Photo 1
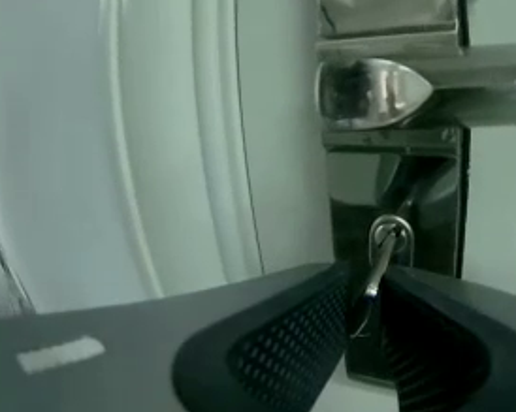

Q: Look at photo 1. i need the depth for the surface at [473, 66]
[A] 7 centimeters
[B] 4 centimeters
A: [A] 7 centimeters
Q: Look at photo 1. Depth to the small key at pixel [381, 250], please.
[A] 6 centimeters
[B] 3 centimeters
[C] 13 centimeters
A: [C] 13 centimeters
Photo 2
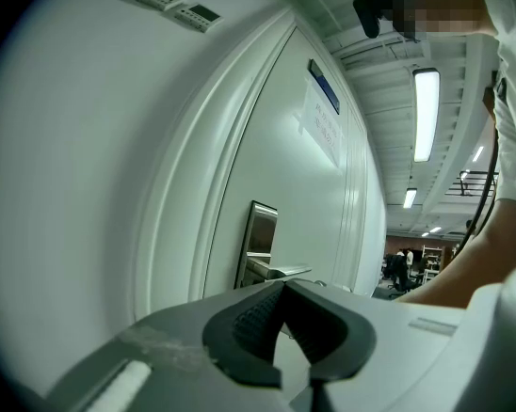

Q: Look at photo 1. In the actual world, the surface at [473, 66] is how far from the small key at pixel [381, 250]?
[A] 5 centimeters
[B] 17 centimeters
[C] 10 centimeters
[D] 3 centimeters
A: [C] 10 centimeters
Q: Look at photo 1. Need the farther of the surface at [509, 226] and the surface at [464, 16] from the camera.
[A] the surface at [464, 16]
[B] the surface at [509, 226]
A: [B] the surface at [509, 226]
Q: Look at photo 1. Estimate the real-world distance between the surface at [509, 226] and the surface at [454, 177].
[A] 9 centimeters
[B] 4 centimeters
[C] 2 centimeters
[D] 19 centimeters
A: [B] 4 centimeters
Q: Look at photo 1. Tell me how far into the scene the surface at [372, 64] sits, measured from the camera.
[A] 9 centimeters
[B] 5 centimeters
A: [A] 9 centimeters
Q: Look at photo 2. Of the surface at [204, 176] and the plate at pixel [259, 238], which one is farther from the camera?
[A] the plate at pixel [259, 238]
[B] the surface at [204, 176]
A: [A] the plate at pixel [259, 238]
